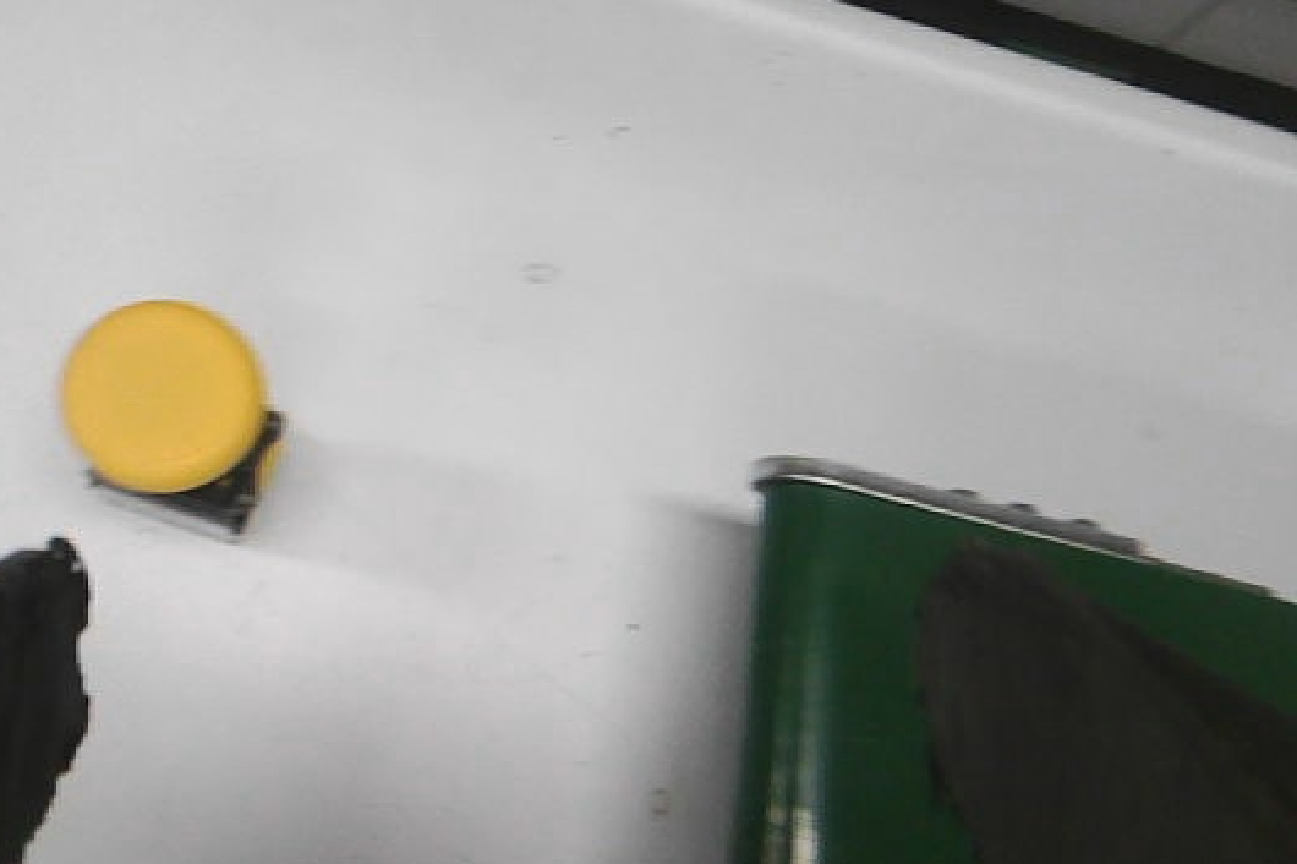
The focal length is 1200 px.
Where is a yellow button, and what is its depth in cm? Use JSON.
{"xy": [162, 383], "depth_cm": 23.1}
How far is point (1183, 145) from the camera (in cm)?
38.5
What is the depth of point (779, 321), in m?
0.341
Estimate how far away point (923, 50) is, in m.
0.379
